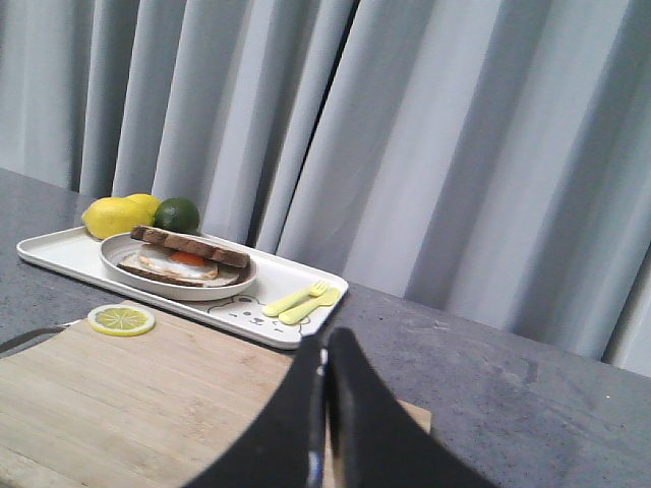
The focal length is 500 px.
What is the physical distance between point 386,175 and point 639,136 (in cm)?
36.1

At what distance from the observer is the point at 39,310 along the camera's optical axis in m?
0.495

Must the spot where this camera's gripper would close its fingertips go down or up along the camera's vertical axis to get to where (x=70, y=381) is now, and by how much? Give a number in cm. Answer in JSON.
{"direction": "down", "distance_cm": 7.9}

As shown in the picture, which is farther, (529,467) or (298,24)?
(298,24)

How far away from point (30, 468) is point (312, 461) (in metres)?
0.302

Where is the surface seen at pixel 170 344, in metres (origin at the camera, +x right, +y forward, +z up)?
(-0.140, 0.462, -0.103)

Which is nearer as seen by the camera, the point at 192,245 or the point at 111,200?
the point at 192,245

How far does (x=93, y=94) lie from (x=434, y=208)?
62.2 centimetres

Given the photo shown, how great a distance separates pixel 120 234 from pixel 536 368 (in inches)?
22.53

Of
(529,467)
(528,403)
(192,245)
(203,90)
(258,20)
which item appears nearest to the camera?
(529,467)

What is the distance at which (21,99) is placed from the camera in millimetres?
936

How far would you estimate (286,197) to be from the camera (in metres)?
0.826

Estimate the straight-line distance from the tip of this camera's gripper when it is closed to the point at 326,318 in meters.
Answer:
0.511

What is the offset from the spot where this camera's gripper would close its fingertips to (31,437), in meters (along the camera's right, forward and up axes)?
(-0.185, 0.198, -0.096)

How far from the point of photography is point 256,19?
77.8 centimetres

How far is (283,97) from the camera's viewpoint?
82.2cm

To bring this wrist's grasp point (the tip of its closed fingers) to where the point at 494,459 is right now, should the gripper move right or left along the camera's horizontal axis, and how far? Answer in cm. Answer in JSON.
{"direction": "right", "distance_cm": 14.7}

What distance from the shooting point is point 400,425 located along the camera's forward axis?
0.245 feet

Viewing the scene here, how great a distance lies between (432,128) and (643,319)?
40.3 centimetres

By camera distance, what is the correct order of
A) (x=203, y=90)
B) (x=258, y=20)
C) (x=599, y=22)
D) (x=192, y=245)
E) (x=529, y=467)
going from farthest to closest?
1. (x=203, y=90)
2. (x=258, y=20)
3. (x=599, y=22)
4. (x=192, y=245)
5. (x=529, y=467)

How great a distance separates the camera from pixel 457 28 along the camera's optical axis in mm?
727

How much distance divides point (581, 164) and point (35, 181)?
923mm

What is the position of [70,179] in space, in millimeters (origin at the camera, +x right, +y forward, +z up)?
(-471, 943, 99)

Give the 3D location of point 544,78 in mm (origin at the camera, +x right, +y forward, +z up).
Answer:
(316, 718, 218)

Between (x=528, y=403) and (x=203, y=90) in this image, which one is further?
(x=203, y=90)

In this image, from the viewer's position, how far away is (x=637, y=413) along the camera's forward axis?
599 millimetres

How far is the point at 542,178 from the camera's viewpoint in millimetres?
733
